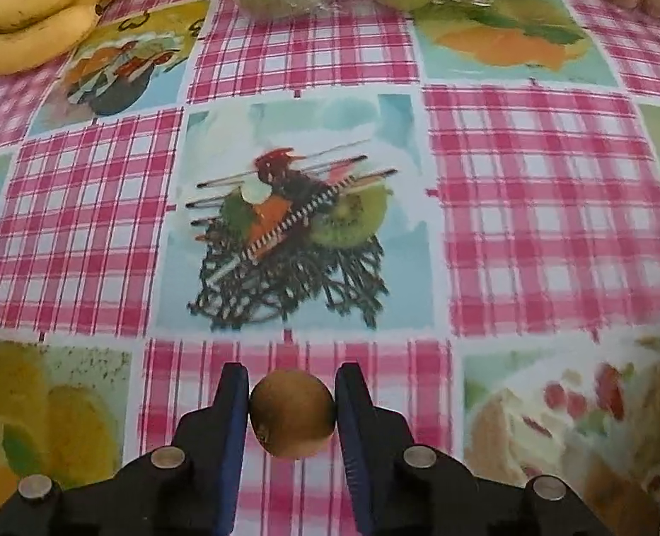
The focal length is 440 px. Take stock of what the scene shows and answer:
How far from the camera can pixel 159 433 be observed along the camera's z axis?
151 mm

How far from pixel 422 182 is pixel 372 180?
21mm

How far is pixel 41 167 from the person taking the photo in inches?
8.25

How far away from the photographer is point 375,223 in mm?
173

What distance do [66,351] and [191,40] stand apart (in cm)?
19.5

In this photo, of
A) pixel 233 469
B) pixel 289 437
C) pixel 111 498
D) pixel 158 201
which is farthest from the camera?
pixel 158 201

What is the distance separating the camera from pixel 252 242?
6.97 inches

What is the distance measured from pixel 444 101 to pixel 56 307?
0.210m

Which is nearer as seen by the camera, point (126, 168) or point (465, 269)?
point (465, 269)

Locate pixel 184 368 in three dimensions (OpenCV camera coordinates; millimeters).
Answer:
(-57, 40, 160)

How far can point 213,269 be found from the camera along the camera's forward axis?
0.174 m

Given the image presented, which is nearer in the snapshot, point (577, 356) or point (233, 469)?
point (233, 469)

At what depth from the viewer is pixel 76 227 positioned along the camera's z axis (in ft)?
0.628

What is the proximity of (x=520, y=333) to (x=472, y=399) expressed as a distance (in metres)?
0.031

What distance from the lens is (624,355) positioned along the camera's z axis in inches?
5.57

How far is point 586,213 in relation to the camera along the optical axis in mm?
164

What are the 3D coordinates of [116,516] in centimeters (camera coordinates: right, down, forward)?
(-3.4, 4.1, 5.6)
